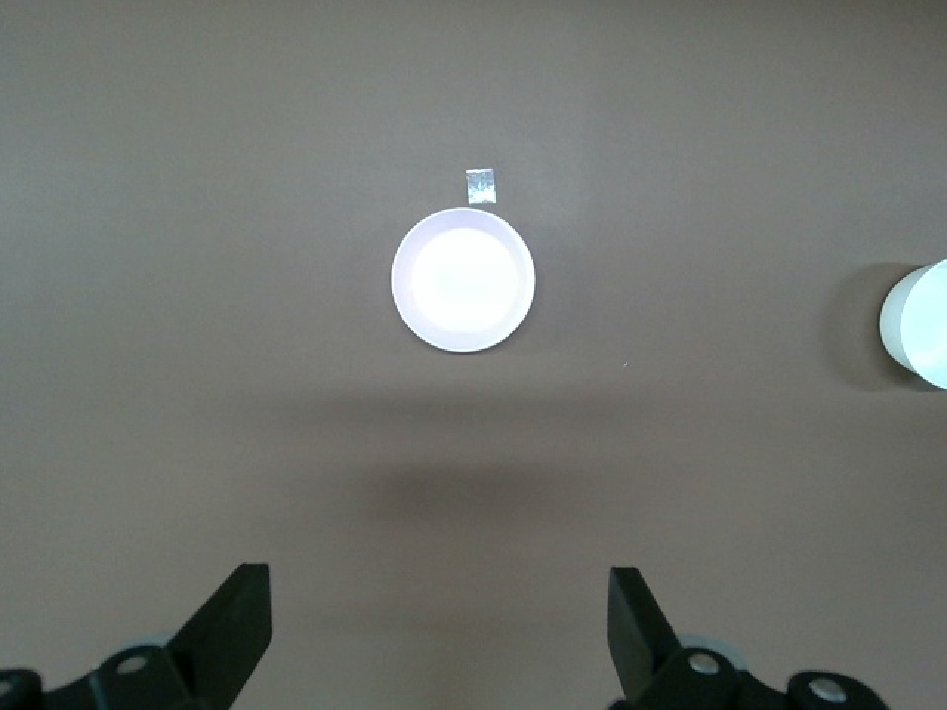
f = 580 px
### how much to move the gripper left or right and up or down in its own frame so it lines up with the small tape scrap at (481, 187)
0.5 in to the right and 7.3 in up.

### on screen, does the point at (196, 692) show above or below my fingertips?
Below.

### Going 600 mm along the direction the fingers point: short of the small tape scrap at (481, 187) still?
Nope.

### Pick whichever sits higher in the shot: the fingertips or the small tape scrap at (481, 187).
The small tape scrap at (481, 187).

